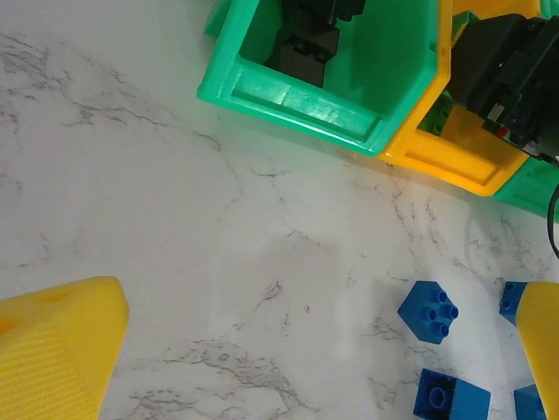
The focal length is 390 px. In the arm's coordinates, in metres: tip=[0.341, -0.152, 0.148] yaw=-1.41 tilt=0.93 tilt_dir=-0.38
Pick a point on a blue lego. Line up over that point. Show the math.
Blue lego: at (429, 311)
Going straight down, the gripper lands at: (177, 284)
Gap right in the picture ≈ 0.164 m
Gap up in the picture ≈ -0.019 m
Picture right, in the arm's axes = (cos(yaw), sin(yaw)) = (cos(-1.41), sin(-1.41)) = (0.160, -0.987)
Picture up, in the arm's axes = (-sin(yaw), cos(yaw)) = (0.987, 0.160)
Move = gap right * picture right + gap up * picture up = 0.164 * (0.160, -0.987) + (-0.019) * (0.987, 0.160) = (0.007, -0.165) m
New position = tip + move = (0.341, -0.152) + (0.007, -0.165) = (0.348, -0.317) m
Distance to move = sqrt(0.007^2 + (-0.165)^2) = 0.165 m
Lined up before moving (within 0.02 m)? 0.165 >= 0.02, so no
